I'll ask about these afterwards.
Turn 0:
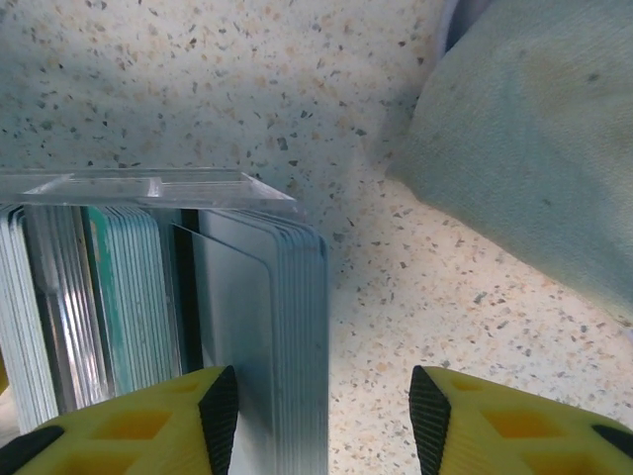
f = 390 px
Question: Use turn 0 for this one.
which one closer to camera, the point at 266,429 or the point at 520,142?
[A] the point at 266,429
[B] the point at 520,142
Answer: [A] the point at 266,429

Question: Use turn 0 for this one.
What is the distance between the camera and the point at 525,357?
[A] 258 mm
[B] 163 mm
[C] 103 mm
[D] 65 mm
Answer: [B] 163 mm

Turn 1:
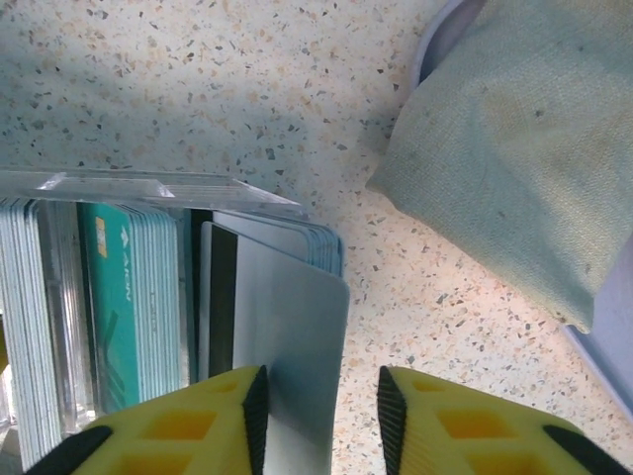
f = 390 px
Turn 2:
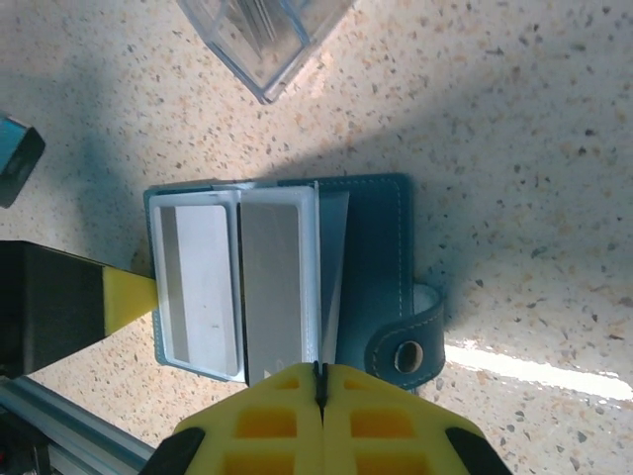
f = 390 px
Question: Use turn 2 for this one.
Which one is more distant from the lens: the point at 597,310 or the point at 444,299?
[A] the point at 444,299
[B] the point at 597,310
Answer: [A] the point at 444,299

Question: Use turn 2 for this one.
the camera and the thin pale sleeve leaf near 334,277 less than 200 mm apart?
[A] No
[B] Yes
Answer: [B] Yes

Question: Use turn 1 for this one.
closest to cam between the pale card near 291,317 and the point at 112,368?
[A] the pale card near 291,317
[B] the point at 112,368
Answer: [A] the pale card near 291,317

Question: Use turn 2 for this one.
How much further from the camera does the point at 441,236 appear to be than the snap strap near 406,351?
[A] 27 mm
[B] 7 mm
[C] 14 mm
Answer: [A] 27 mm

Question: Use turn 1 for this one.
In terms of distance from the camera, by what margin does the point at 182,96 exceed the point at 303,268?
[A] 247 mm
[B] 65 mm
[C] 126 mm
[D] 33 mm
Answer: [B] 65 mm

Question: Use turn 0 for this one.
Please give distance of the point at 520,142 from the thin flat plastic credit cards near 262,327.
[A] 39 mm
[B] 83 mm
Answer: [B] 83 mm

